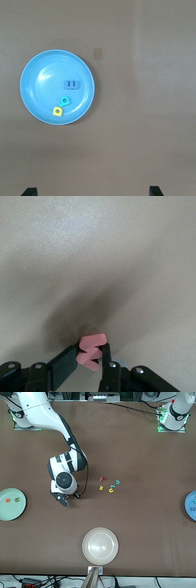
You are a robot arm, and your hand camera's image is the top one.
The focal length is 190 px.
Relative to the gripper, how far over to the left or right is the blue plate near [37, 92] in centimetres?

18.1 centimetres left to line up with the blue plate near [37, 92].

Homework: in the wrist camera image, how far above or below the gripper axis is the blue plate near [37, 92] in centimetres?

I'd say 10.4 centimetres up.

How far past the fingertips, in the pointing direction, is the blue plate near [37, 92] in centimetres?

I'd say 36.6 centimetres.

